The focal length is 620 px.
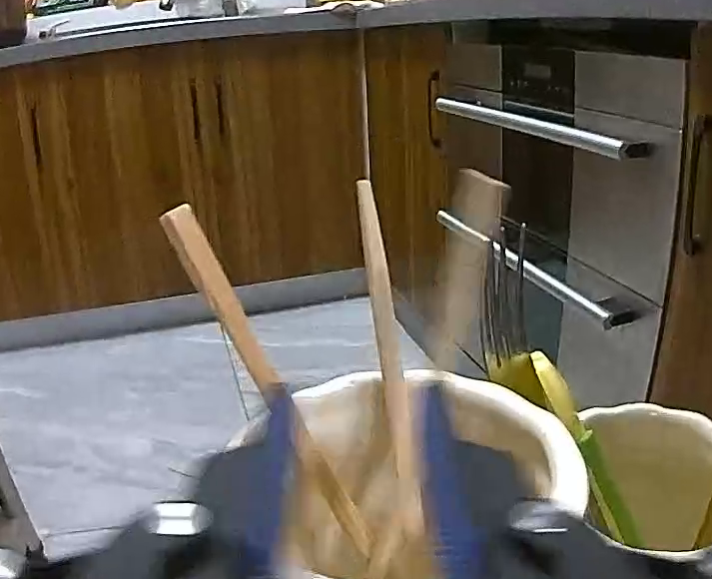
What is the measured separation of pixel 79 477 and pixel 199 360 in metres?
0.470

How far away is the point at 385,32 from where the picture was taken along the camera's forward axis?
1317 millimetres

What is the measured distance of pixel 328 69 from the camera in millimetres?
1472

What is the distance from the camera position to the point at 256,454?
97 millimetres

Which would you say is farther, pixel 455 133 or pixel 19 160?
pixel 19 160

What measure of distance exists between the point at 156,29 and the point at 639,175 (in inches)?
44.43

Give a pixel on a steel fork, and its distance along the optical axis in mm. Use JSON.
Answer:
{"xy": [505, 304], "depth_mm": 1015}

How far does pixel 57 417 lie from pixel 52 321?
35.8cm

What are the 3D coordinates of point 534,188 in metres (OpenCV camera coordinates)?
(0.265, -0.148, 0.876)

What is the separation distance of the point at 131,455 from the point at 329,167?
34.32 inches

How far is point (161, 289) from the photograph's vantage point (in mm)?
1548

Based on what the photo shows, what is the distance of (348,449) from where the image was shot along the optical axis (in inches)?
6.48

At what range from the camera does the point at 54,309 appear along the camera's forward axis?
147.3 centimetres

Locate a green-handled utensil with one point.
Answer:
[590,449]

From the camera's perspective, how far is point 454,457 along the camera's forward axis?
10.2cm

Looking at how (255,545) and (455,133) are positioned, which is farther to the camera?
(455,133)

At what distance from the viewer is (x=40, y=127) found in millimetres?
1296

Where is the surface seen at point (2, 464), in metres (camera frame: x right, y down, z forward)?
(-0.509, 0.260, 0.760)

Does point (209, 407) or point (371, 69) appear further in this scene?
point (371, 69)

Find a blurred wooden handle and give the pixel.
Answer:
(472,240)
